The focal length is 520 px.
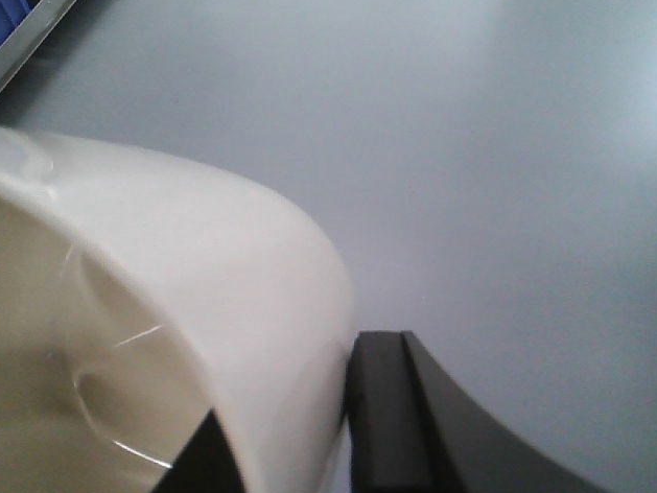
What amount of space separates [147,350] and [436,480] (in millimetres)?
109

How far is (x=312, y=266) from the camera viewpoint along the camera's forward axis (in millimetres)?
127

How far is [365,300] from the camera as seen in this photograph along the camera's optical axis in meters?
1.179

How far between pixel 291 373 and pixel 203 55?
1116mm

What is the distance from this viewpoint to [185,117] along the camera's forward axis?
166.0cm

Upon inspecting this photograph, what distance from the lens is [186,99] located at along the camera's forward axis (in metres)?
1.711

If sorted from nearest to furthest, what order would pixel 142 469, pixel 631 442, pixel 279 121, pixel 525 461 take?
pixel 525 461
pixel 142 469
pixel 631 442
pixel 279 121

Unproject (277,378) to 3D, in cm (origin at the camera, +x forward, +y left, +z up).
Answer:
(8.8, 0.9, -2.2)

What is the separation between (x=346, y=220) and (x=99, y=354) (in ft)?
3.814

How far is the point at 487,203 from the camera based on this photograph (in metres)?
1.265

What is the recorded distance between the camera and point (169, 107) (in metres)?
1.707

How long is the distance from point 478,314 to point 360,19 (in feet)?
2.225

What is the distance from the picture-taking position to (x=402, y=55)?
64.23 inches

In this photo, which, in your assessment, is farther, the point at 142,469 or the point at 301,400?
the point at 142,469

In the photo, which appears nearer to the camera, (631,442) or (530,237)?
(631,442)

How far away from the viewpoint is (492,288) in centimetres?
113.8

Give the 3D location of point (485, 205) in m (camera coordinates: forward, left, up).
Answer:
(1.262, -0.383, 0.101)

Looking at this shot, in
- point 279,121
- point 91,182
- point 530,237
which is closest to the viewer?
point 91,182

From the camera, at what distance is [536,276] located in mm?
1137

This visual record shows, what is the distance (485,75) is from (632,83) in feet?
1.261

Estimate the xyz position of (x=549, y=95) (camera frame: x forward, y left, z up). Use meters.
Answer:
(1.422, -0.611, 0.418)

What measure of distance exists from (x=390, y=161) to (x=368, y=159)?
62mm

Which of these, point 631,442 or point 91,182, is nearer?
point 91,182
